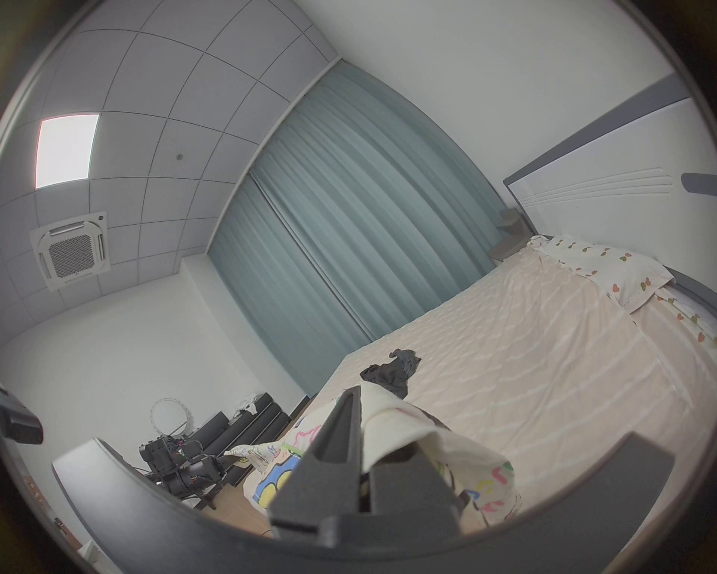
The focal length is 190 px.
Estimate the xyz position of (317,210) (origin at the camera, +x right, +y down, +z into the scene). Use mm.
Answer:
(-407, -766, 1849)

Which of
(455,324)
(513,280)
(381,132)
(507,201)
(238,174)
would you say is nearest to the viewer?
(513,280)

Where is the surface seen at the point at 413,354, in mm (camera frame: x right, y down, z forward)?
(309, 377, 1020)

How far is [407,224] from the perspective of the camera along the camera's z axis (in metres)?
1.60

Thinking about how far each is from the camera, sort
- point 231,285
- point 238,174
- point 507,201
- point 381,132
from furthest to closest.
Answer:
point 231,285, point 238,174, point 381,132, point 507,201

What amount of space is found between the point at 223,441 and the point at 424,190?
10.844 ft

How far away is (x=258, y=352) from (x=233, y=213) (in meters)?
2.00

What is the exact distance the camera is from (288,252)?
2104 millimetres

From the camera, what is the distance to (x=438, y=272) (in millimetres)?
1613

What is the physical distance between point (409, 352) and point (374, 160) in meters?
1.57

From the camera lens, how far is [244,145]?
1.67 meters

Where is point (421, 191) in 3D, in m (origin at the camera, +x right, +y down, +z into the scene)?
(0.534, -0.804, 1.485)

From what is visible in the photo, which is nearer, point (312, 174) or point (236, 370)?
point (312, 174)

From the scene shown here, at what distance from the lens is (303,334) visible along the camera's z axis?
7.725 feet

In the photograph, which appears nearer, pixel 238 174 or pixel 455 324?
pixel 455 324

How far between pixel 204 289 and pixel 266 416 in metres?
2.01

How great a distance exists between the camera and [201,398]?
185.9 centimetres

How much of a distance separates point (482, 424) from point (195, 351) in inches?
125.88

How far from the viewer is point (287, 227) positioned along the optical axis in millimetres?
2024

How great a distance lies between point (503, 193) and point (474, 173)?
29.2cm

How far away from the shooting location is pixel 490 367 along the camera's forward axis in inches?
21.35

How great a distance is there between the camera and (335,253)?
1909 millimetres
